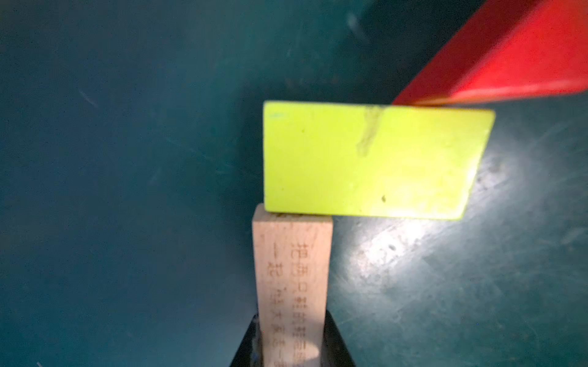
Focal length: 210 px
the lime green block size along longest axis = 5.9 cm
required jaw opening for the lime green block = 2.9 cm
distance from camera to the lime green block = 5.8 cm
